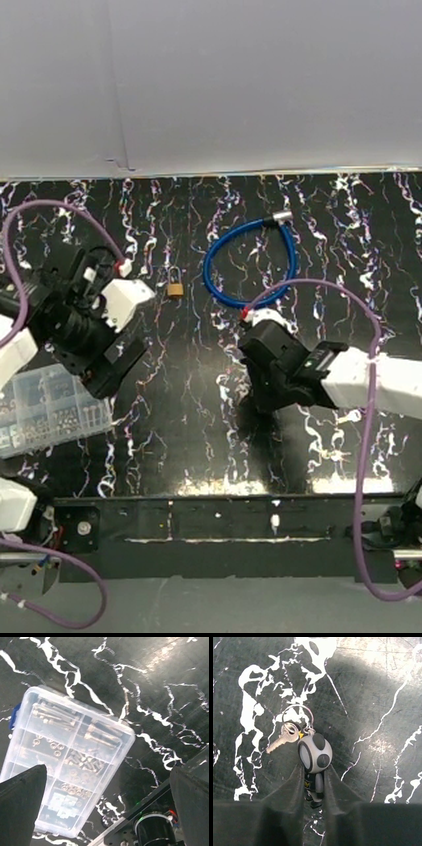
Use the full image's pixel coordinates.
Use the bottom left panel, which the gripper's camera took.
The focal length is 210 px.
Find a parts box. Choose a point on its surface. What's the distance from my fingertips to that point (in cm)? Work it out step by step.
Where the fingertips would meet: at (106, 769), depth ≈ 14.9 cm
Parts box: at (68, 757), depth ≈ 26.8 cm
Forward = object depth - fingertip depth = 26.8 - 14.9 = 11.9 cm
Right of the fingertips ≈ -5.1 cm
Down from the fingertips ≈ -0.1 cm
Straight-line distance = √(forward² + right² + down²) = √(11.9² + (-5.1)² + (-0.1)²) = 12.9 cm
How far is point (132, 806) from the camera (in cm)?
36.2
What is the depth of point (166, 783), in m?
0.34
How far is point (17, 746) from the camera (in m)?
0.25
